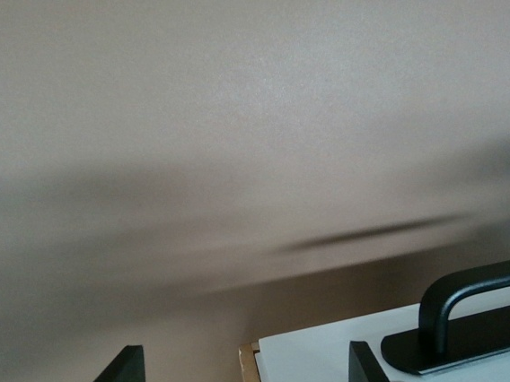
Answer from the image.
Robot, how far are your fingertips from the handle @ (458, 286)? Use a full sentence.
Measured from the fingertips, the handle @ (458, 286) is 13.5 cm away.
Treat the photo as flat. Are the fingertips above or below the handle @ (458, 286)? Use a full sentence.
In the photo, the fingertips are below the handle @ (458, 286).
